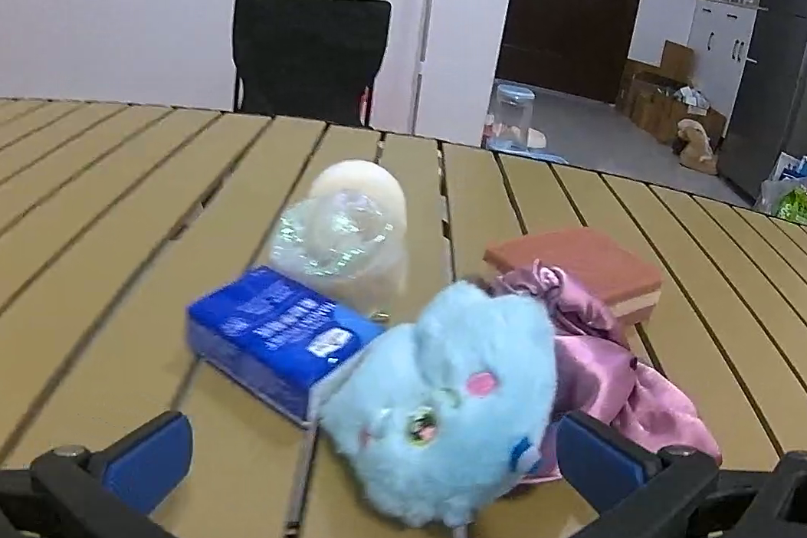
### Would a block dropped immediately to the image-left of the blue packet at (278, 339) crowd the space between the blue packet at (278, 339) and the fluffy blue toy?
No

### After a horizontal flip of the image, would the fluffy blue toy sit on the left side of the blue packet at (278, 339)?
Yes

